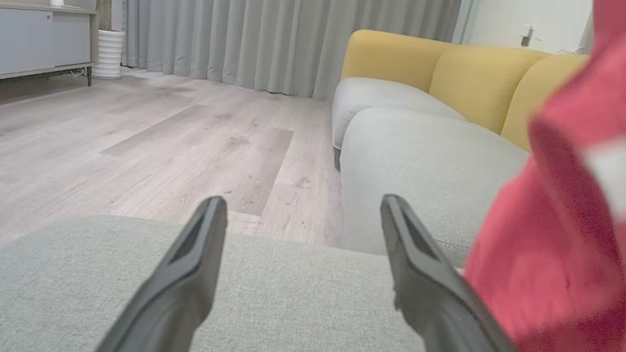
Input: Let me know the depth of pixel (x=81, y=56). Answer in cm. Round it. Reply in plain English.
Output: The camera is separated from pixel (x=81, y=56) by 250 cm.
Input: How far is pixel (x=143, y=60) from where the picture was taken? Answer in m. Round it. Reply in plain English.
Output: The depth of pixel (x=143, y=60) is 3.60 m.
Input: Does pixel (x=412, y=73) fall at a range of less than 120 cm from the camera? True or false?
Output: False.
